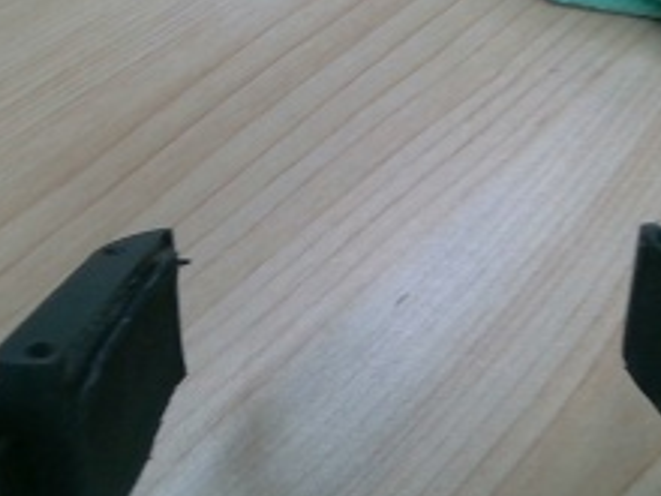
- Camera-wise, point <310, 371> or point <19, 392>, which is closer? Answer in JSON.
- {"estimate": "point <19, 392>"}
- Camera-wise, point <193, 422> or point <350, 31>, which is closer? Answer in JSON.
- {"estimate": "point <193, 422>"}
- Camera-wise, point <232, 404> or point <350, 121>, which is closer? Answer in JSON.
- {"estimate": "point <232, 404>"}
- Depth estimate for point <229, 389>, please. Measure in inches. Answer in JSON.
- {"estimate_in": 5.6}
